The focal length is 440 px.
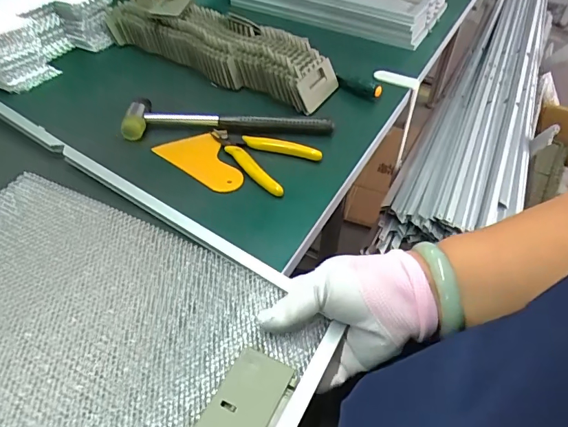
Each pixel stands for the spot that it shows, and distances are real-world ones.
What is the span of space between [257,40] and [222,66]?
0.057 metres

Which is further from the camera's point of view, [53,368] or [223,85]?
[223,85]

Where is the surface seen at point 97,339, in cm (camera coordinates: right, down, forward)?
(-13.5, 9.1, 31.8)

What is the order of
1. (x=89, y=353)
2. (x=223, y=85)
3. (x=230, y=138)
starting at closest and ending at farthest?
1. (x=89, y=353)
2. (x=230, y=138)
3. (x=223, y=85)

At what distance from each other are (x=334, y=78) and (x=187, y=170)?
9.60 inches

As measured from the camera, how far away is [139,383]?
0.983 ft

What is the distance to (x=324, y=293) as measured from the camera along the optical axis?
0.309 m

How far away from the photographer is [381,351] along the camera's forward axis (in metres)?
0.313

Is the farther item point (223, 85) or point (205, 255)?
point (223, 85)

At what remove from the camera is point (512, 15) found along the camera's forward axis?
1.014m

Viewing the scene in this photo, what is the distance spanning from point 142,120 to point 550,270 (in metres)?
0.412

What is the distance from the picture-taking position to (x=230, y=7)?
804mm

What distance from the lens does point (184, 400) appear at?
0.964 feet

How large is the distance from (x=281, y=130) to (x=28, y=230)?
27.5 cm

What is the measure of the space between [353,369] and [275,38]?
42.8 cm

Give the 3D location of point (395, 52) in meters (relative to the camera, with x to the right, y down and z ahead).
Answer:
(0.181, -0.260, 0.710)

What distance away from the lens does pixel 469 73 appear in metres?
0.834

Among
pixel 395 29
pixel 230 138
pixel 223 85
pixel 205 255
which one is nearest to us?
pixel 205 255

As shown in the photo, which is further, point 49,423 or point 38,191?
point 38,191

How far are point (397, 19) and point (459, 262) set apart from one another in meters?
0.470

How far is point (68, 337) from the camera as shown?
31.8 centimetres

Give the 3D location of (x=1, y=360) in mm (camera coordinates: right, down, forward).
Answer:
(-195, 102, 303)

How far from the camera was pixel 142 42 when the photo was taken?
63.3 centimetres
